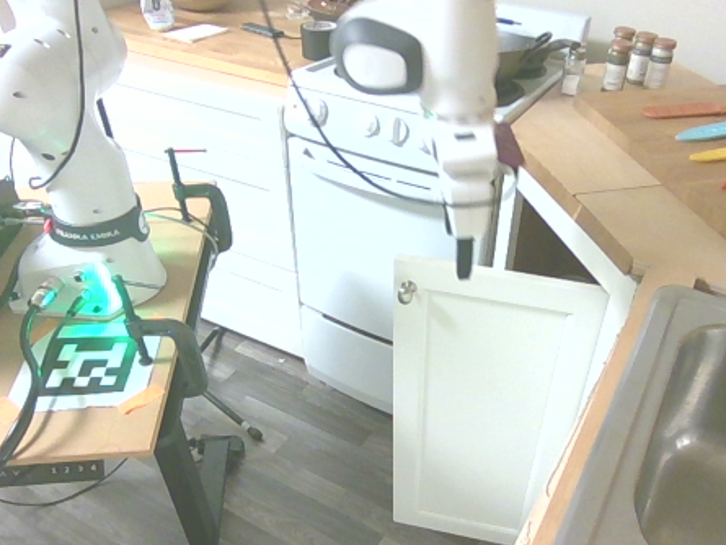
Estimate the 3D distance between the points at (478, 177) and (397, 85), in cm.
12.9
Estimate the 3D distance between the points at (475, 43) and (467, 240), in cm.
23.4
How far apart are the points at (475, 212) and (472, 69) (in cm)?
15.0
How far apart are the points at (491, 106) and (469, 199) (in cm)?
10.7
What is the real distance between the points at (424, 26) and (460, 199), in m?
0.179
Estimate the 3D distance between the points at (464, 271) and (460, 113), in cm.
21.8
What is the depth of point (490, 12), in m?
0.637
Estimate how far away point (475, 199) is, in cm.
70.4
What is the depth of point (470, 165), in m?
0.685
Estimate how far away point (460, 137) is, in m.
0.694
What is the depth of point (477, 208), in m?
0.709
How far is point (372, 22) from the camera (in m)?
0.655
